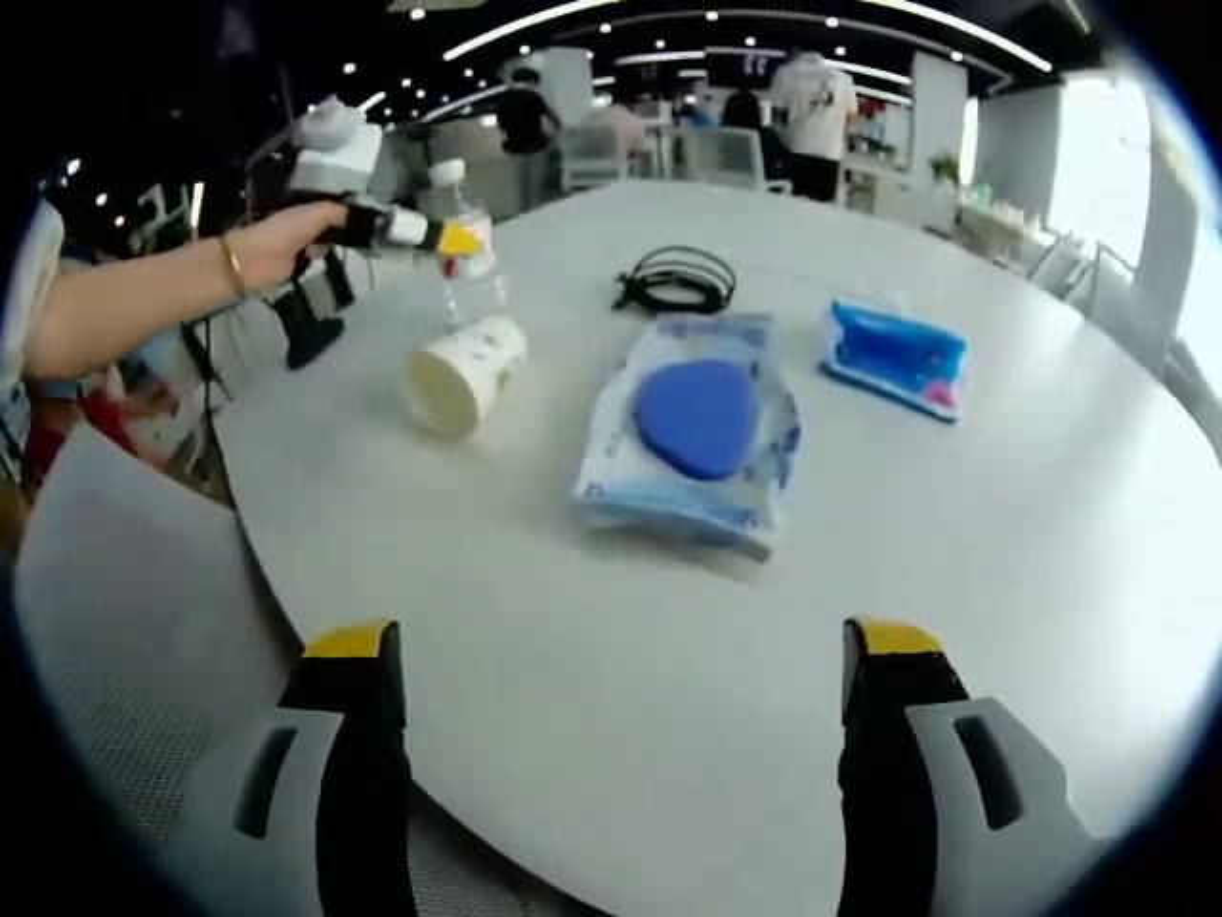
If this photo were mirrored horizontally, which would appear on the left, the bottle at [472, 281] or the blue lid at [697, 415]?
the blue lid

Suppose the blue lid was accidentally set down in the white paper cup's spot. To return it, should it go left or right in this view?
right

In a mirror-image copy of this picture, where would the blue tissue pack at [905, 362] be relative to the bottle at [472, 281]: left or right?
left

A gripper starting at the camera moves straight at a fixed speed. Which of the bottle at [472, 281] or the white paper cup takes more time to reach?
the bottle

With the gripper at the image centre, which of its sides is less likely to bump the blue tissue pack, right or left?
left

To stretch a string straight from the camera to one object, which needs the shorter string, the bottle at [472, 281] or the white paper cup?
the white paper cup

